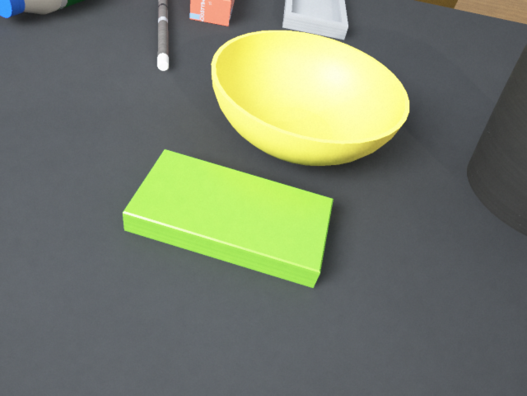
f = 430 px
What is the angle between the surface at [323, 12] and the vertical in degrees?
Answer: 90 degrees
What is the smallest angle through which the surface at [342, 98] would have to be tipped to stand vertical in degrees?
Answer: 46 degrees
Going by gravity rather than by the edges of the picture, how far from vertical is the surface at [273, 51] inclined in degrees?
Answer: 22 degrees
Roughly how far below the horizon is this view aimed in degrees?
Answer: 45 degrees
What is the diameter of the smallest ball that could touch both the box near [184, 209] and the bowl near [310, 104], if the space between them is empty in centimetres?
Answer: 1.8 cm
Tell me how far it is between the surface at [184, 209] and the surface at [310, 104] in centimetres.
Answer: 16.6 cm
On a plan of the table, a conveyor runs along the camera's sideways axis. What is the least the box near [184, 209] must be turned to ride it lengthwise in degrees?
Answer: 14 degrees
